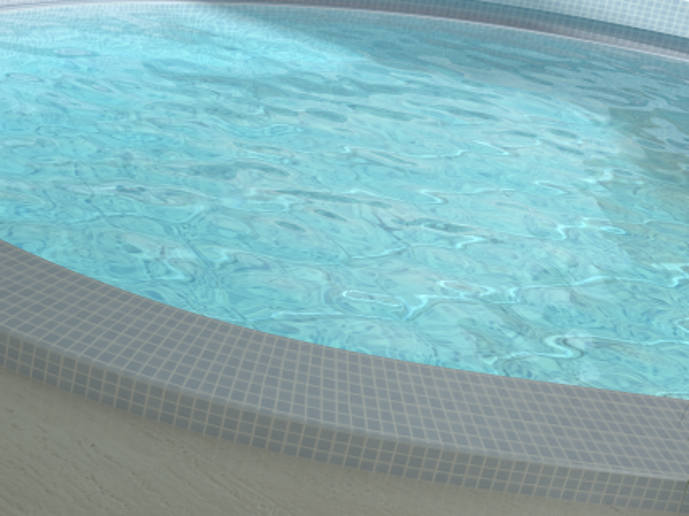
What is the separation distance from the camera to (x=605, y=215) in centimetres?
541

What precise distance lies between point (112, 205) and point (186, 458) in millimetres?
1896

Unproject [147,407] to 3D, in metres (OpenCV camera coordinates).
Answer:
(-0.38, 0.29, 2.74)

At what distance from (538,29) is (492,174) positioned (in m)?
2.94

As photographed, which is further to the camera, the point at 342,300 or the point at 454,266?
the point at 454,266

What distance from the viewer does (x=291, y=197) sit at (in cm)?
484

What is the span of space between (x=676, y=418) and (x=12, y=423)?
55.6 inches

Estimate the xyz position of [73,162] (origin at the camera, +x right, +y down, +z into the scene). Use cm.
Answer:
(-90, -32, 469)

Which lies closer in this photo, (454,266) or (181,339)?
(181,339)

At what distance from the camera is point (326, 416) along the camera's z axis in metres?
2.76

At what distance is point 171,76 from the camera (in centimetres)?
586

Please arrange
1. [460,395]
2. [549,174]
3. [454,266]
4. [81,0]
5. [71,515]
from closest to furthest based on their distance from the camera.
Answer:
[71,515]
[460,395]
[454,266]
[549,174]
[81,0]

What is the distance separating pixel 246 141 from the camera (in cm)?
529

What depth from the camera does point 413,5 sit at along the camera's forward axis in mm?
7995

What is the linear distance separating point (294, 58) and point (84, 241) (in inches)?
103

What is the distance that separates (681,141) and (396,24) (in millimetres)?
1736

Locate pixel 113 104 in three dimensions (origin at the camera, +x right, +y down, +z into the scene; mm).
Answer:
(-870, -581, 5356)

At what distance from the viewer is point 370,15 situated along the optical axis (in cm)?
772

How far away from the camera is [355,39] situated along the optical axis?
7.14 metres

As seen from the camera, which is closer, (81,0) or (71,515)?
(71,515)

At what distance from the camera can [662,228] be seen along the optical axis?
542 cm

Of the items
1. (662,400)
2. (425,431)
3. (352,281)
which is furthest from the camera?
(352,281)

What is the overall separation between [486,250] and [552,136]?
162 cm
